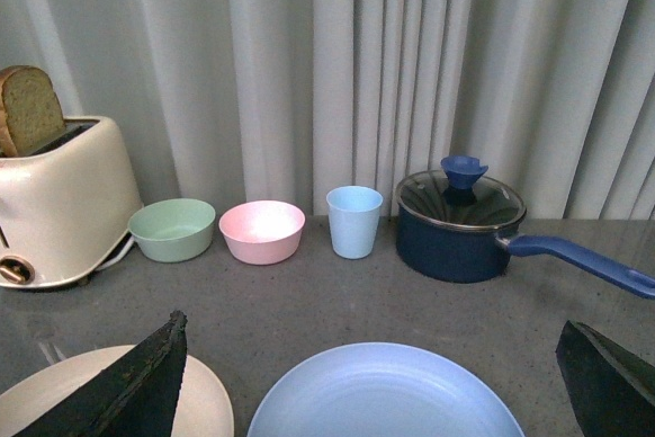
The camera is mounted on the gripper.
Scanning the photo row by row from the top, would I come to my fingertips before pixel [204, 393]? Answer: Yes.
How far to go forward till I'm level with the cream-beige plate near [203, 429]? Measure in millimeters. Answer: 163 millimeters.
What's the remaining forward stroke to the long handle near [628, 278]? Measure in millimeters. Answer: 274 millimeters.
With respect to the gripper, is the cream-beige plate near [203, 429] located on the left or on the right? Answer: Left.
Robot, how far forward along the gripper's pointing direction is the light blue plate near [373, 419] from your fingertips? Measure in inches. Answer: 7.1 inches.
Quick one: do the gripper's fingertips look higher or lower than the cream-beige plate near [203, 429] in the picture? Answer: Higher.
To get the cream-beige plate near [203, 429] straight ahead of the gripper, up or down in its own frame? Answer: Down.
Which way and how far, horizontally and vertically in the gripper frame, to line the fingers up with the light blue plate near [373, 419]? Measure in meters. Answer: 0.027 meters right and 0.268 meters down.
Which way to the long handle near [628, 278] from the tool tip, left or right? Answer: Right.
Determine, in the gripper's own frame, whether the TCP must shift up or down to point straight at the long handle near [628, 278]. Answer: Down.
